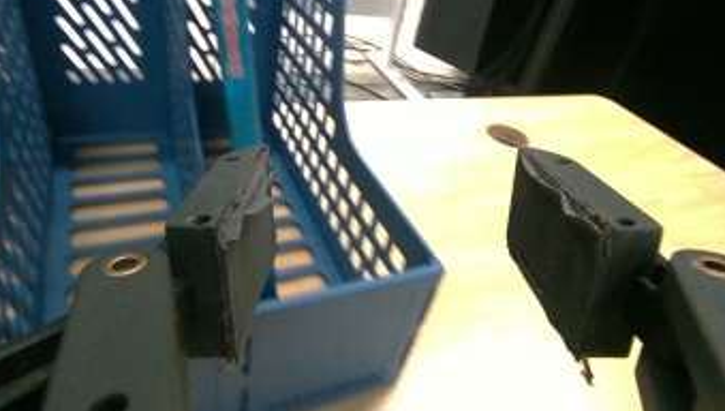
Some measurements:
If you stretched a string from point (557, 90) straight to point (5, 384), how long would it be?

It's about 176.3 cm.

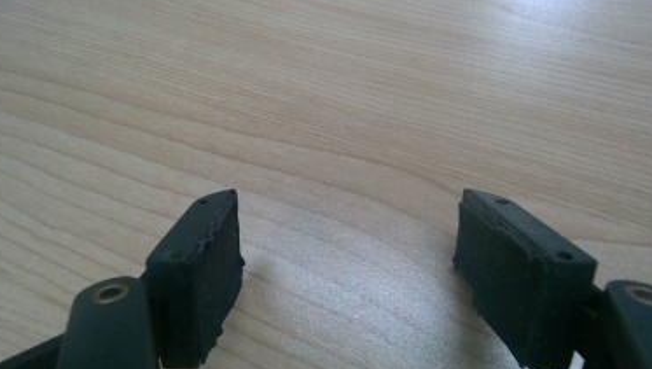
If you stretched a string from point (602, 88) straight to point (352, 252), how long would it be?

It's about 11.1 cm.

